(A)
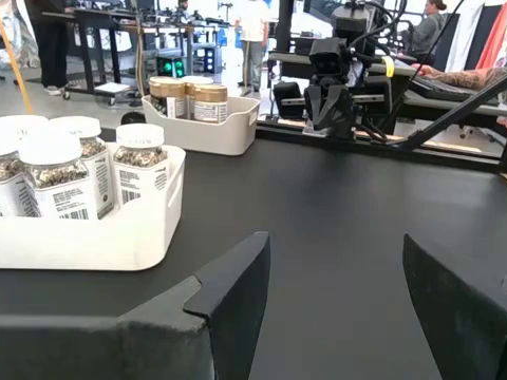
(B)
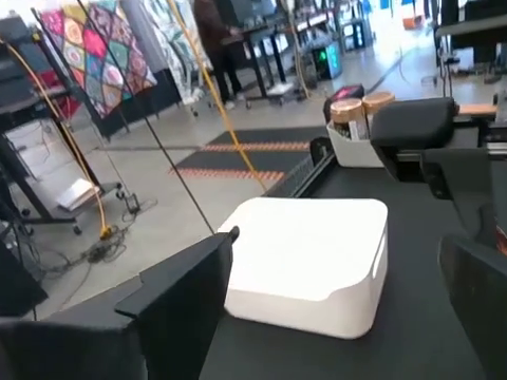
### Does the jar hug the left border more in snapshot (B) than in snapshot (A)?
no

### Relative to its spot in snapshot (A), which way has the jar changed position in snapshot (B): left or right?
right

